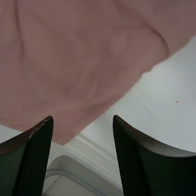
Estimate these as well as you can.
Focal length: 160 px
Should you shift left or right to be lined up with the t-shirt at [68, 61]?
left
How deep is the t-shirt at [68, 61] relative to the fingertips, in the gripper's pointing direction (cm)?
14.7 cm
